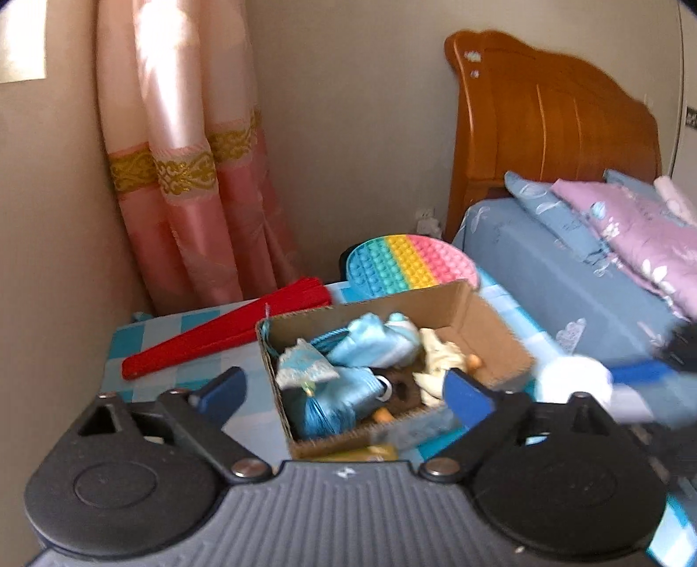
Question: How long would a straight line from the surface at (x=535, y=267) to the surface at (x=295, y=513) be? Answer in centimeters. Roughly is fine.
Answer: 89 centimeters

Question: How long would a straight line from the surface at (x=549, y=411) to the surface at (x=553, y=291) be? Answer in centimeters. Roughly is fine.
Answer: 78 centimeters

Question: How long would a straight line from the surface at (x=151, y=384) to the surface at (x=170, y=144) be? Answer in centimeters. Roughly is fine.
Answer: 29 centimeters

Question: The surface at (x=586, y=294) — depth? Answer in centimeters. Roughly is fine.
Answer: 62 centimeters

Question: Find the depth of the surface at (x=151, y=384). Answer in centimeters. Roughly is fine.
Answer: 31 centimeters

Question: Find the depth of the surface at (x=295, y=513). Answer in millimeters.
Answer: 46 millimeters

